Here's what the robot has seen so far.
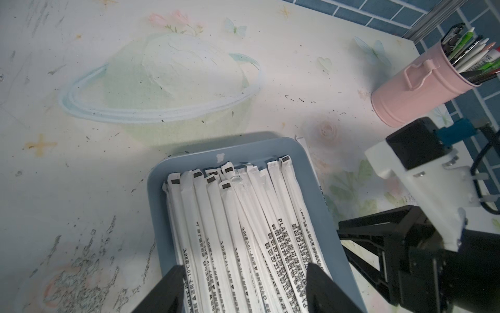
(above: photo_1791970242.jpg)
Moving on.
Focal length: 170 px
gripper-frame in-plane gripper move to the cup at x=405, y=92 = Right: 28.9cm, up: 5.9cm
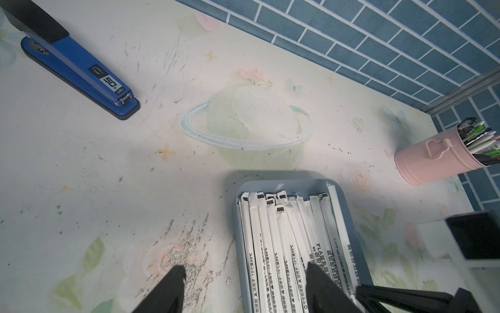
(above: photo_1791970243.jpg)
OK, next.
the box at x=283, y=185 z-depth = 26.9cm
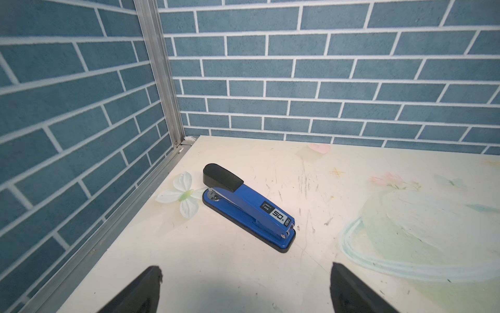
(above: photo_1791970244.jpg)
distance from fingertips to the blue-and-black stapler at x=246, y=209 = 13.5cm
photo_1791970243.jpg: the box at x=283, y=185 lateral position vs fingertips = Right: 6.1cm
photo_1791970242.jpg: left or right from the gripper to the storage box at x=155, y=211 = Left
